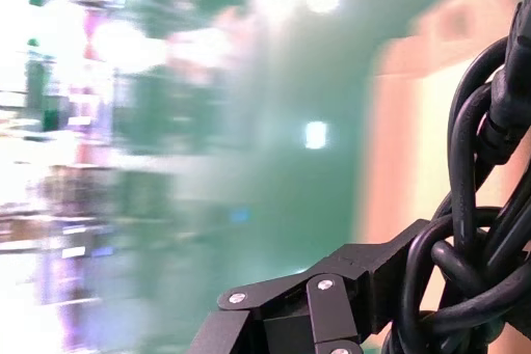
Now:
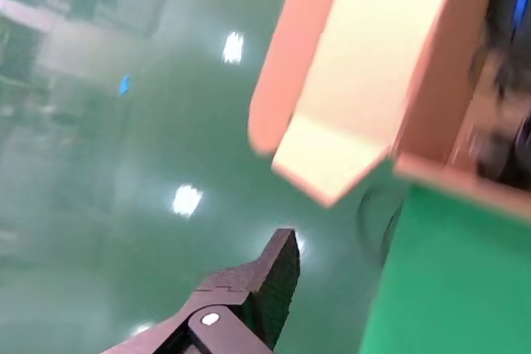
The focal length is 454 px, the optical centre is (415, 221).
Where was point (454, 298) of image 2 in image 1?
out of view
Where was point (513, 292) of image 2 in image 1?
out of view
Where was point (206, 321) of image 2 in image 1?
on the gripper
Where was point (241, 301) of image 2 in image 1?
on the gripper
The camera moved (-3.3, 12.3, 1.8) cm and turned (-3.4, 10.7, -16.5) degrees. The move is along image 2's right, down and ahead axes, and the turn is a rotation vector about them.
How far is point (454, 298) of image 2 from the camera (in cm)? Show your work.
Match in image 1: out of view, so can't triangulate
Estimated depth ~ 29.2 cm
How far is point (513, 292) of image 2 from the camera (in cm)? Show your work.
Match in image 1: out of view, so can't triangulate
Estimated depth ~ 27.2 cm
